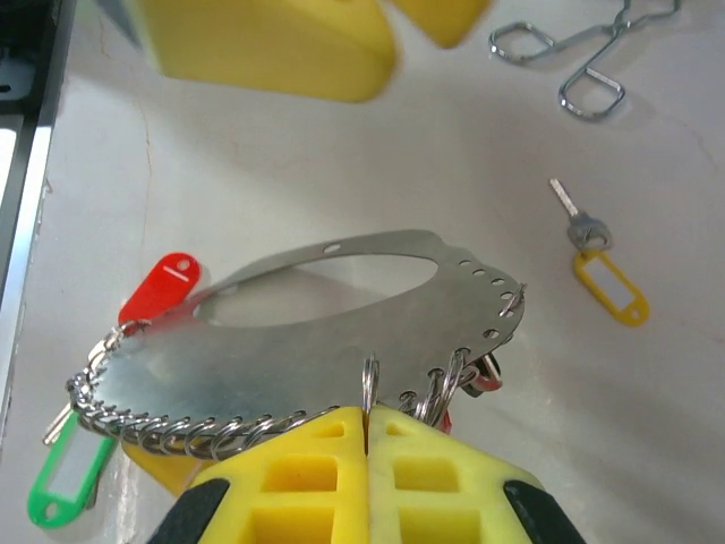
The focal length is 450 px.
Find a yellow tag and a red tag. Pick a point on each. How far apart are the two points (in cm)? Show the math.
Yellow tag: pixel (597, 272), depth ≈ 24.3 cm
Red tag: pixel (170, 282), depth ≈ 21.9 cm
Difference in the image plane ≈ 22.4 cm
Depth difference = 24.3 − 21.9 = 2.4 cm
Total distance = √(difference in the image plane² + depth difference²) = √(22.4² + 2.4²) = 22.5 cm
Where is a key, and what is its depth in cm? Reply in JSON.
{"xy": [587, 231], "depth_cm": 25.6}
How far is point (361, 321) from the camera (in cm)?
14.1
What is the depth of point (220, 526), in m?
0.054
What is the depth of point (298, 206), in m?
0.249
